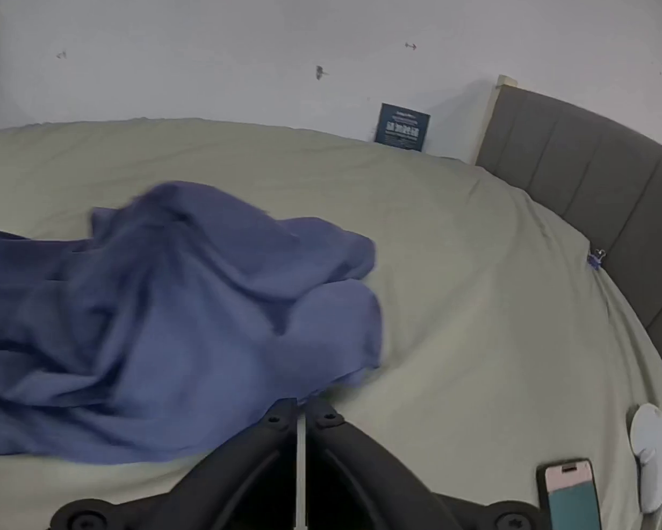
Input: Of the point at [379, 410] and the point at [292, 171], which is a longer way from the camera?
Output: point at [292, 171]
Input: Please report the distance between the lens and the point at [538, 389]. (Unit: centimetres) No need to be exact.
Output: 24
Input: How far is the point at [421, 176] from me, looking through this camera, in centimetres? No need to be exact.
Output: 65
Input: Check whether the distance from the camera to the point at [176, 374] is below 30 centimetres. Return a boolean.
Output: True
Input: Work out how far the point at [246, 138] is from the camera's viewpoint. (Unit: centimetres) No need to be exact.
Output: 67
